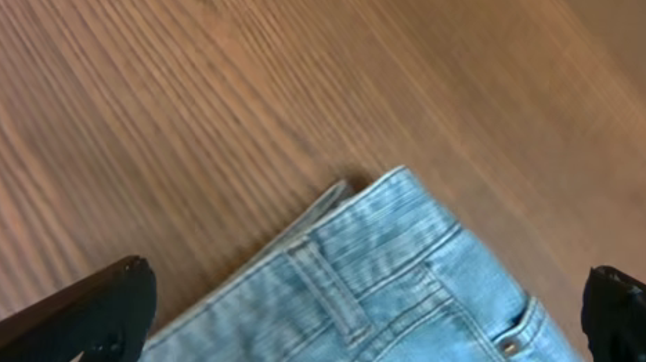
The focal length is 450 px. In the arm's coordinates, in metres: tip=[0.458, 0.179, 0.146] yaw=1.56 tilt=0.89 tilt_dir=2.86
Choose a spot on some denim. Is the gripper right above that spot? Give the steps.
Denim: pixel (376, 292)
Where the gripper would land: (289, 297)
Gap right in the image ~ 0.038 m
Gap up in the image ~ 0.002 m
Image right, in the arm's axes = (cos(yaw), sin(yaw)) = (cos(1.56), sin(1.56)) = (0.011, 1.000)
Image up, in the arm's axes = (-sin(yaw), cos(yaw)) = (-1.000, 0.011)
Move = gap right * image right + gap up * image up = 0.038 * (0.011, 1.000) + 0.002 * (-1.000, 0.011) = (-0.002, 0.038) m
Target = tip + move = (0.458, 0.179) + (-0.002, 0.038) = (0.456, 0.217) m
Length of the move = sqrt((-0.002)**2 + 0.038**2) = 0.038 m
Lined up (within 0.02 m)? 0.038 >= 0.02, so no
